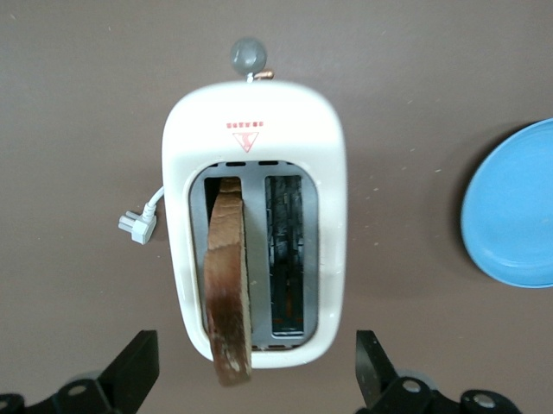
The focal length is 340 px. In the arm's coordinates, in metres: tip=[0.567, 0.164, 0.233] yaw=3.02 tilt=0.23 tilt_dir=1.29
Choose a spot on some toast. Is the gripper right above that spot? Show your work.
Toast: at (228, 276)
Going straight down, the gripper lands at: (269, 257)
Error right in the picture ≈ -0.016 m
Error up in the picture ≈ 0.023 m, after correcting for the viewing angle (in raw pixels, the point is below the landing spot)
Picture right, in the arm's axes = (cos(yaw), sin(yaw)) = (cos(3.02), sin(3.02)) = (-0.993, 0.121)
Picture up, in the arm's axes = (-sin(yaw), cos(yaw)) = (-0.121, -0.993)
Move = error right × picture right + error up × picture up = -0.016 × (-0.993, 0.121) + 0.023 × (-0.121, -0.993) = (0.013, -0.025) m
Target = tip + move = (0.567, 0.164) + (0.013, -0.025) = (0.580, 0.139) m
Length of the move = √(0.013² + (-0.025)²) = 0.028 m
Lined up (within 0.02 m)? 0.028 ≥ 0.02, so no
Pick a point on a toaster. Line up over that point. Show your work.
Toaster: at (256, 113)
Going straight down, the gripper lands at: (269, 257)
Error right in the picture ≈ -0.005 m
Error up in the picture ≈ 0.103 m
Picture right, in the arm's axes = (cos(yaw), sin(yaw)) = (cos(3.02), sin(3.02)) = (-0.993, 0.121)
Picture up, in the arm's axes = (-sin(yaw), cos(yaw)) = (-0.121, -0.993)
Move = error right × picture right + error up × picture up = -0.005 × (-0.993, 0.121) + 0.103 × (-0.121, -0.993) = (-0.007, -0.103) m
Target = tip + move = (0.567, 0.164) + (-0.007, -0.103) = (0.560, 0.061) m
Length of the move = √((-0.007)² + (-0.103)²) = 0.103 m
Lined up before moving (within 0.02 m)? 0.103 ≥ 0.02, so no
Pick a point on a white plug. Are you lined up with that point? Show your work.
White plug: at (136, 227)
Going straight down, the gripper lands at: (269, 257)
Error right in the picture ≈ -0.160 m
Error up in the picture ≈ -0.024 m, after correcting for the viewing angle (in raw pixels, the point is above the landing spot)
Picture right, in the arm's axes = (cos(yaw), sin(yaw)) = (cos(3.02), sin(3.02)) = (-0.993, 0.121)
Picture up, in the arm's axes = (-sin(yaw), cos(yaw)) = (-0.121, -0.993)
Move = error right × picture right + error up × picture up = -0.160 × (-0.993, 0.121) + (-0.024) × (-0.121, -0.993) = (0.162, 0.004) m
Target = tip + move = (0.567, 0.164) + (0.162, 0.004) = (0.729, 0.168) m
Length of the move = √(0.162² + 0.004²) = 0.162 m
Lined up (within 0.02 m)? 0.162 ≥ 0.02, so no
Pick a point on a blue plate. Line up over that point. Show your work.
Blue plate: at (511, 207)
Going straight down, the gripper lands at: (269, 257)
Error right in the picture ≈ 0.273 m
Error up in the picture ≈ -0.013 m, after correcting for the viewing angle (in raw pixels, the point is above the landing spot)
Picture right, in the arm's axes = (cos(yaw), sin(yaw)) = (cos(3.02), sin(3.02)) = (-0.993, 0.121)
Picture up, in the arm's axes = (-sin(yaw), cos(yaw)) = (-0.121, -0.993)
Move = error right × picture right + error up × picture up = 0.273 × (-0.993, 0.121) + (-0.013) × (-0.121, -0.993) = (-0.270, 0.046) m
Target = tip + move = (0.567, 0.164) + (-0.270, 0.046) = (0.297, 0.210) m
Length of the move = √((-0.270)² + 0.046²) = 0.274 m
Lined up before moving (within 0.02 m)? 0.274 ≥ 0.02, so no
